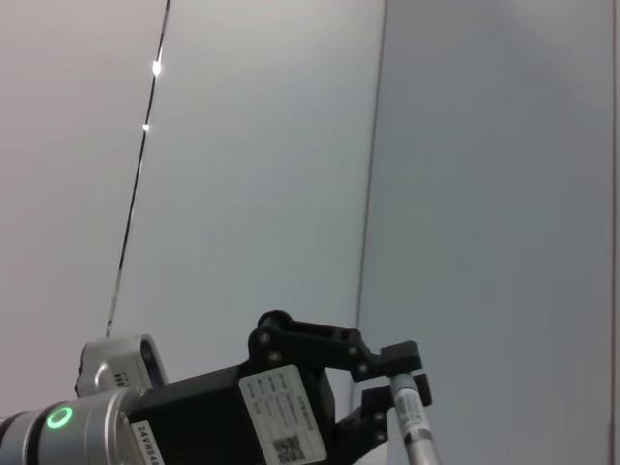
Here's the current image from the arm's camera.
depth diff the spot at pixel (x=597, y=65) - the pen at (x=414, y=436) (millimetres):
428
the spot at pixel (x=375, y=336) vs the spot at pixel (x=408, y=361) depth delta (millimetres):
628
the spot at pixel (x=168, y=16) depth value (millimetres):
861
